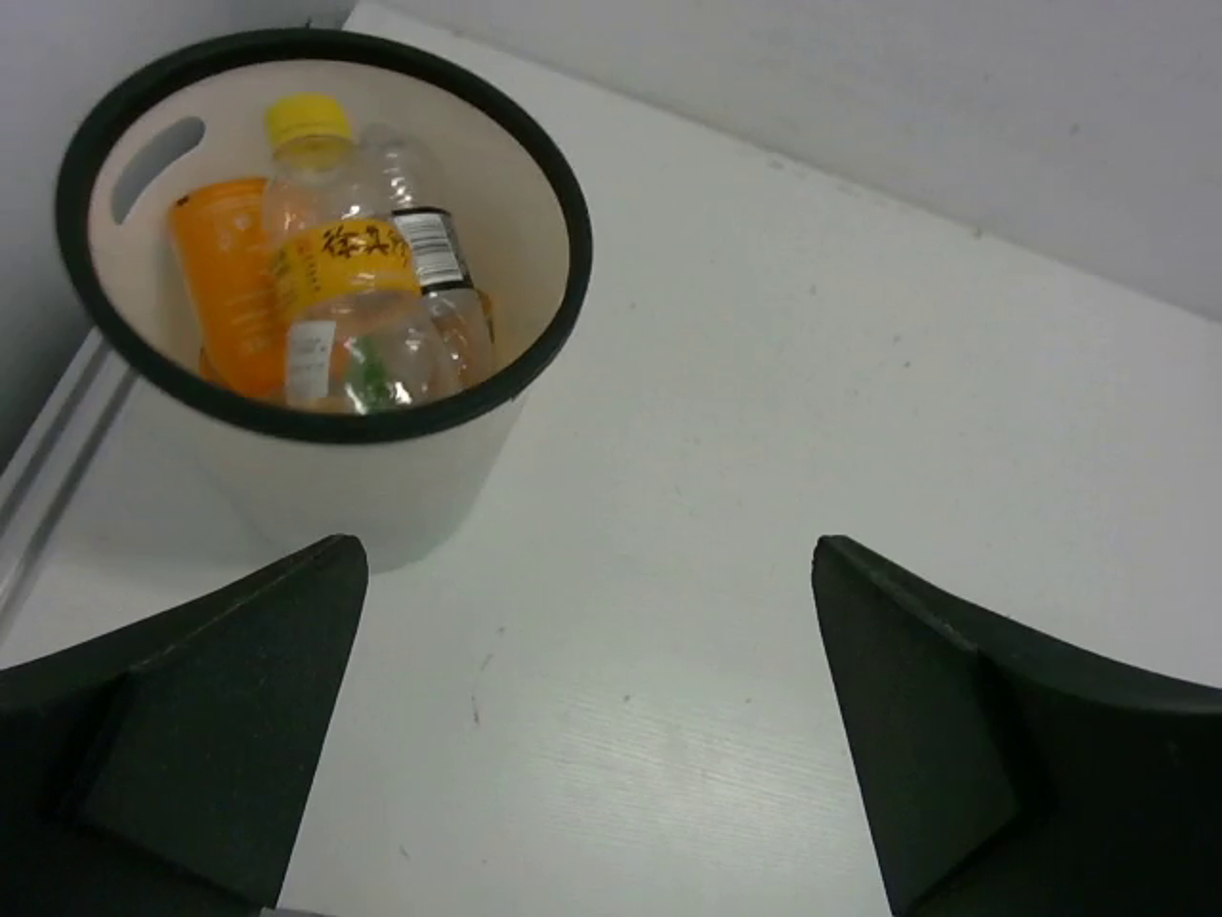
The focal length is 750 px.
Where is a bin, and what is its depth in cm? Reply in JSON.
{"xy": [392, 478], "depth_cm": 30.6}
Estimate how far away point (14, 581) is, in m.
0.423
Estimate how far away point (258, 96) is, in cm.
32.4
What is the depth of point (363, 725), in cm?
43.4
